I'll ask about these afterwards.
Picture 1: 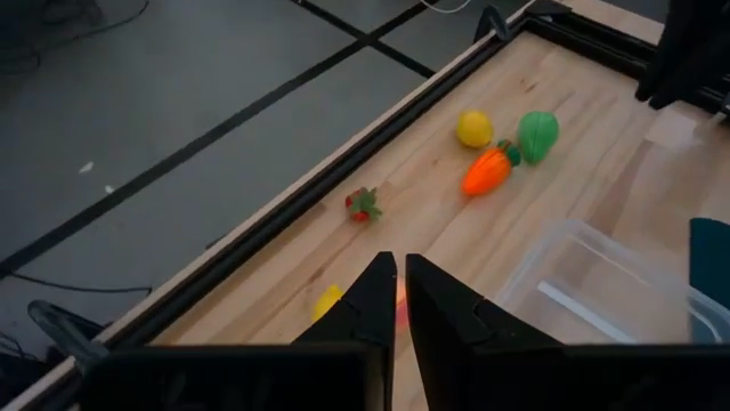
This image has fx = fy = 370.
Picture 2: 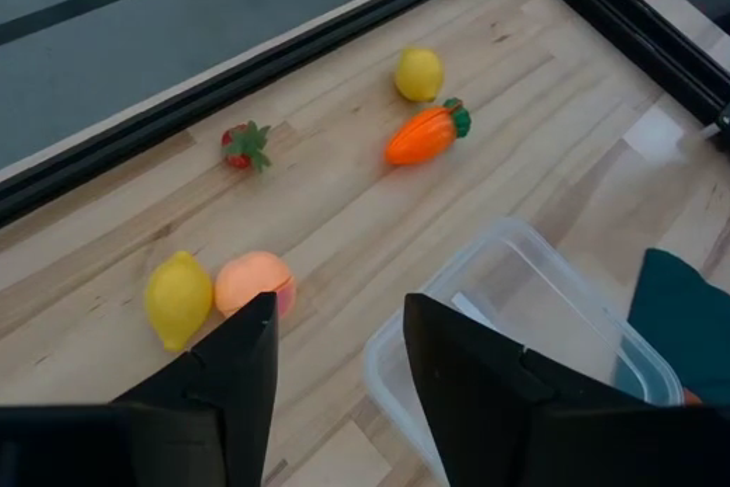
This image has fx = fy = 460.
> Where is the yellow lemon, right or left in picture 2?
left
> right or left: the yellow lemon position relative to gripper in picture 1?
right
